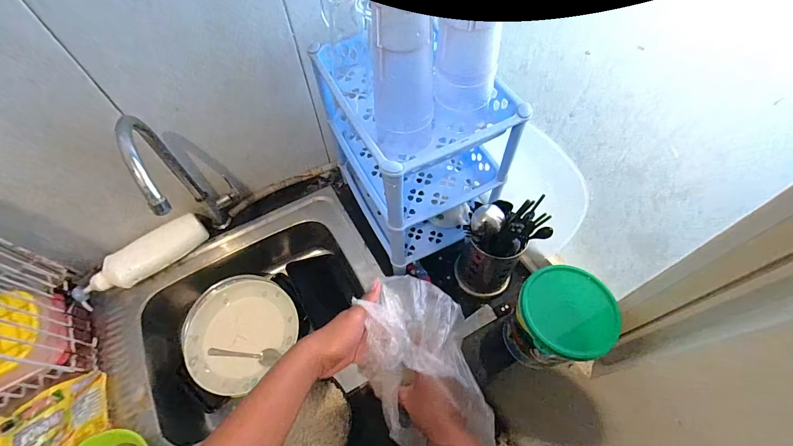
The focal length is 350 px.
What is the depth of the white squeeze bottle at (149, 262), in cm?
70.1
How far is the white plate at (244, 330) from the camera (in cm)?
71.9
